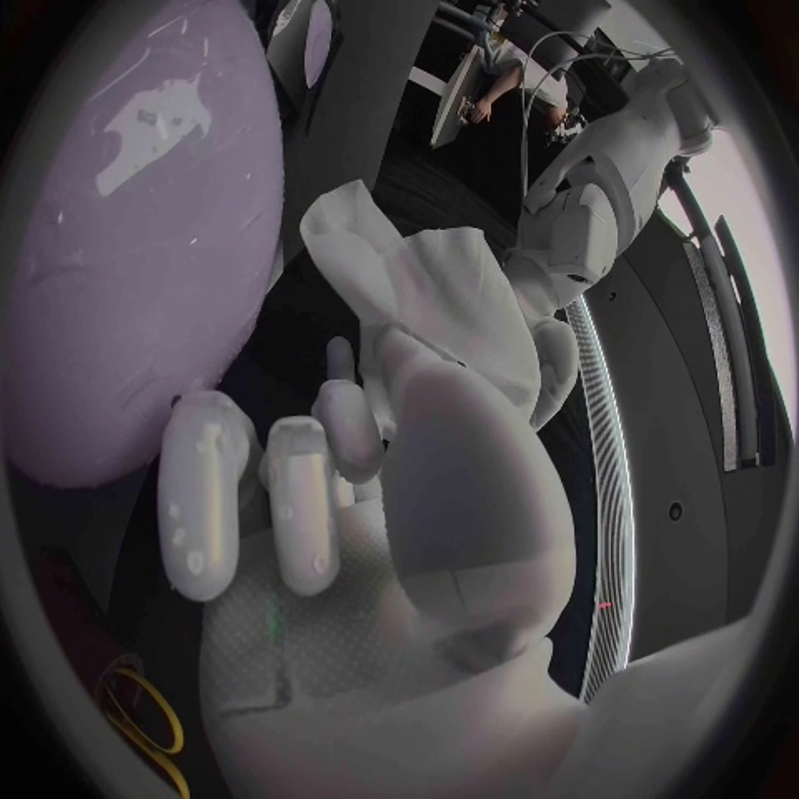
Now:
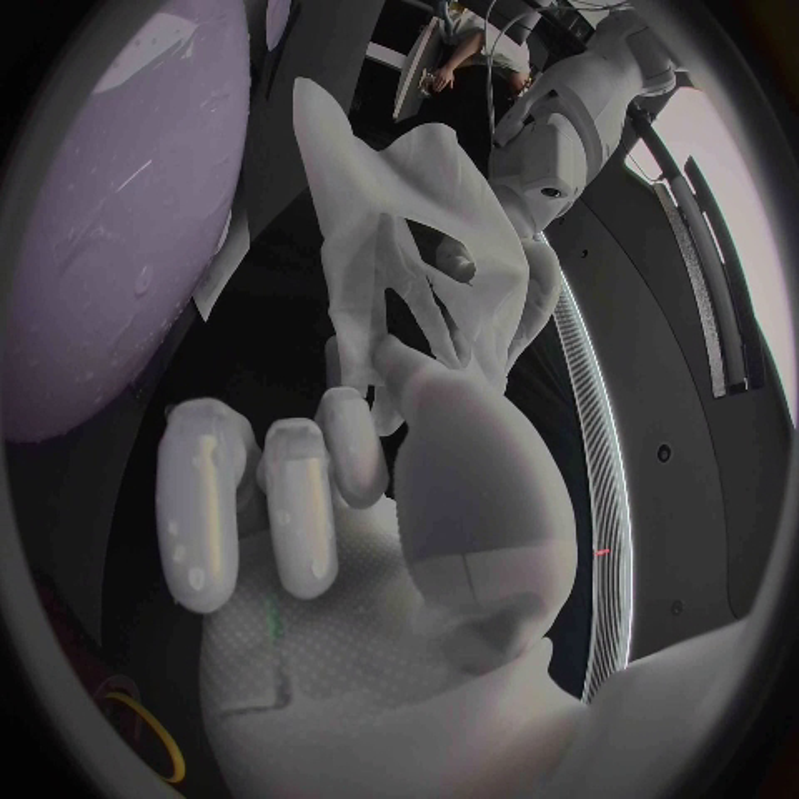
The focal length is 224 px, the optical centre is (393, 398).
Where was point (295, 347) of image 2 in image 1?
[320, 364]
